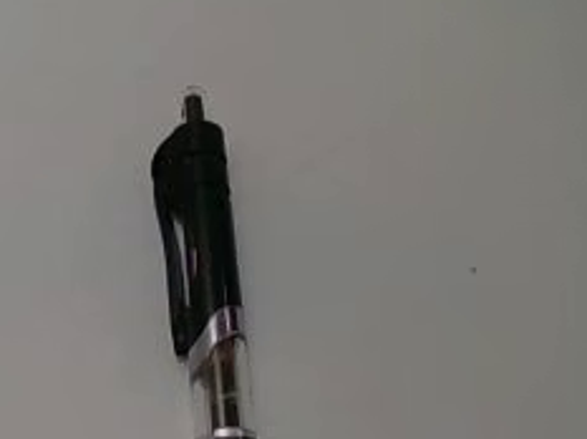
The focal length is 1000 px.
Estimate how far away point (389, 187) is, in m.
0.213
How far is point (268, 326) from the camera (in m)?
0.200
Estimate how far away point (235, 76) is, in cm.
22.4
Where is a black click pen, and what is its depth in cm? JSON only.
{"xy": [190, 157], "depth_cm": 20.0}
